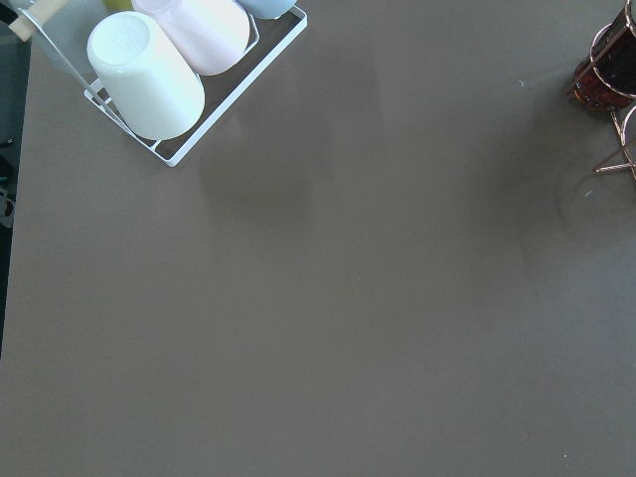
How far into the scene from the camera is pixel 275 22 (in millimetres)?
523

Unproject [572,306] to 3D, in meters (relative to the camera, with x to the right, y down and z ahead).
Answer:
(0.240, 0.062, 0.435)

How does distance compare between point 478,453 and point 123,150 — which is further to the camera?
point 123,150

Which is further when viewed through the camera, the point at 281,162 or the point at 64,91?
the point at 64,91

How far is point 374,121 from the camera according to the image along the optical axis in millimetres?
491

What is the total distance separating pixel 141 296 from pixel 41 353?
10.9 cm

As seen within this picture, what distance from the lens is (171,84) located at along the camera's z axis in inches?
14.55

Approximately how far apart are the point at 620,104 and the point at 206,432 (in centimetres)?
50.8

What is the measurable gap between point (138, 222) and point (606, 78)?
476 mm

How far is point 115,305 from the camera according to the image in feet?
1.488

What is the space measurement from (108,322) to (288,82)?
1.018ft

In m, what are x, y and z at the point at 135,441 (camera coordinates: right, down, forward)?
(-0.167, 0.183, 0.422)

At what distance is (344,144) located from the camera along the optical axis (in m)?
0.486

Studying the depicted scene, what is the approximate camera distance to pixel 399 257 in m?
0.454

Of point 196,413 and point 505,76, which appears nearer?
point 196,413

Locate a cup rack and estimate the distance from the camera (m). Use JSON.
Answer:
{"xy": [171, 160], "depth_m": 0.481}

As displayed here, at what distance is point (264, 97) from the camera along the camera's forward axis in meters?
0.503

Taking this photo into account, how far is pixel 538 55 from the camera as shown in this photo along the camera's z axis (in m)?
0.502
